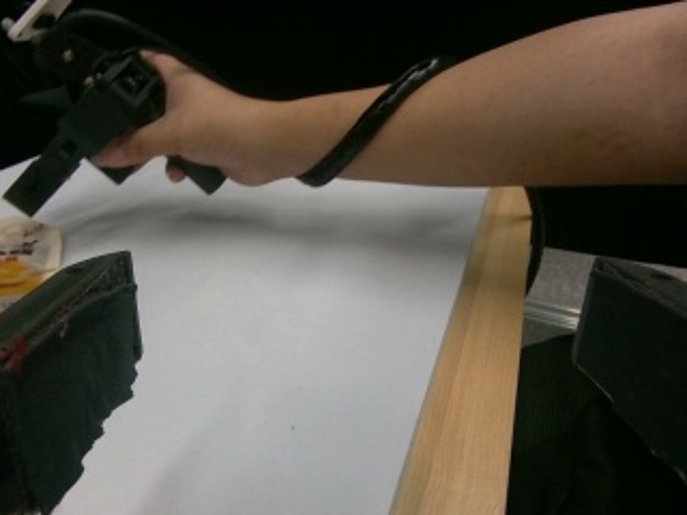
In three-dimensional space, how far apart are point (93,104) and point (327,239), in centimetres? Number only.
18.5
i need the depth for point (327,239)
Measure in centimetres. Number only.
36.2
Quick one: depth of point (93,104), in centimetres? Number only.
28.9
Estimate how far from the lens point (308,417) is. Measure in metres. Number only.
0.218
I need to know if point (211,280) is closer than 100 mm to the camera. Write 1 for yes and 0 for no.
0
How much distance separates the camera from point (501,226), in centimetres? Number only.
42.1
